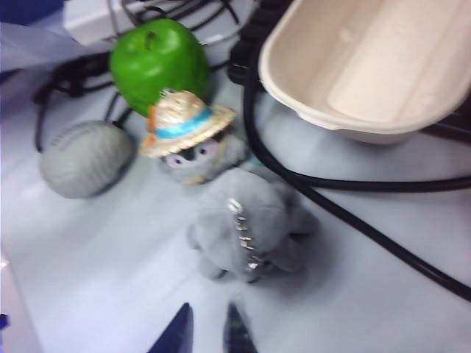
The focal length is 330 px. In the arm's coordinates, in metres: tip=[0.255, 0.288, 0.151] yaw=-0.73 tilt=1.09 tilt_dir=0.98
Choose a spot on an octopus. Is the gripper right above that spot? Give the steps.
Octopus: pixel (247, 220)
Where the gripper would land: (280, 342)
Error right in the picture ≈ -0.007 m
Error up in the picture ≈ 0.056 m
Picture right, in the arm's axes = (cos(yaw), sin(yaw)) = (cos(-0.73), sin(-0.73)) = (0.745, -0.667)
Picture up, in the arm's axes = (-sin(yaw), cos(yaw)) = (0.667, 0.745)
Move = error right × picture right + error up × picture up = -0.007 × (0.745, -0.667) + 0.056 × (0.667, 0.745) = (0.032, 0.046) m
New position = tip + move = (0.255, 0.288) + (0.032, 0.046) = (0.287, 0.334) m
Length of the move = √(0.032² + 0.046²) = 0.056 m
Lined up (within 0.02 m)? 0.056 ≥ 0.02, so no
